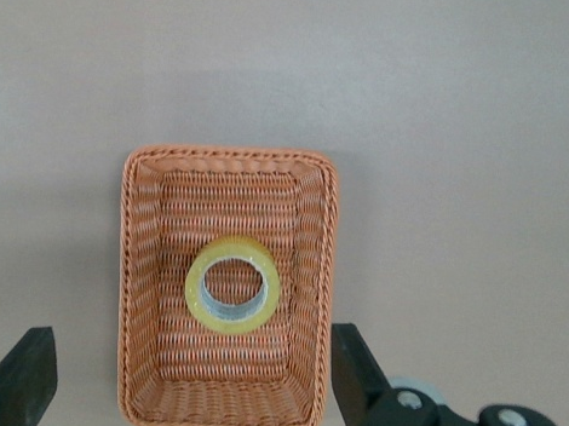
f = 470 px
the tape - width:
11.1cm.
distance from camera to the basket:
55.5cm.
Distance (the tape near (x=194, y=288), the basket near (x=137, y=282)):
6.8cm.
